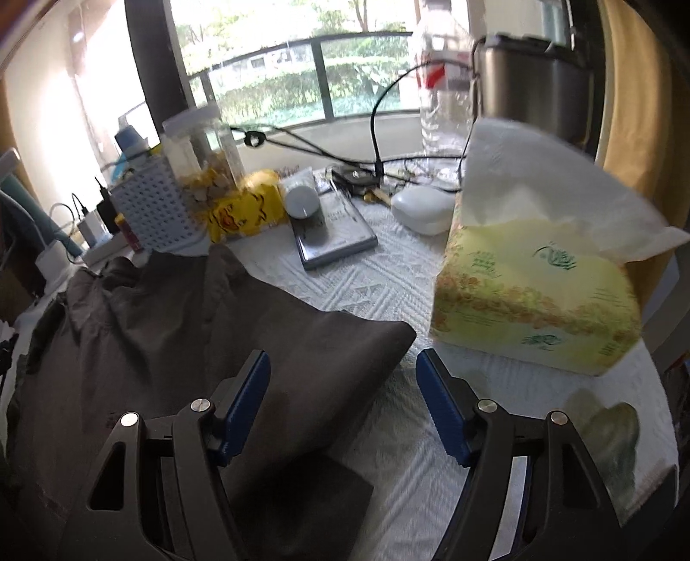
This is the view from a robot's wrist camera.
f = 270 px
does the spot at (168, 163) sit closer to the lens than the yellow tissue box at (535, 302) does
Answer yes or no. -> No
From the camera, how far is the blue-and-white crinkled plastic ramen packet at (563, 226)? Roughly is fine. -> There isn't a blue-and-white crinkled plastic ramen packet in this view.
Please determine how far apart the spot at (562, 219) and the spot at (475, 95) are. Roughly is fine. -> 127 mm
